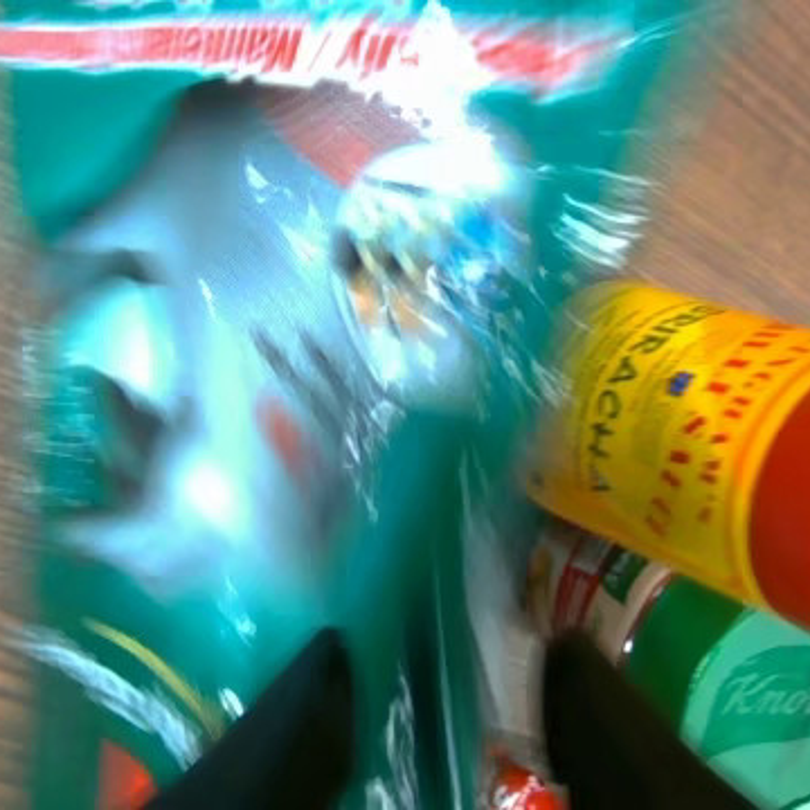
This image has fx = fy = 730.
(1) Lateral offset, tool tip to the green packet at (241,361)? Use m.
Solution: Left: 0.046 m.
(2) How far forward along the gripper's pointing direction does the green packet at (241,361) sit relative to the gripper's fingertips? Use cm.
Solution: Approx. 7.5 cm.
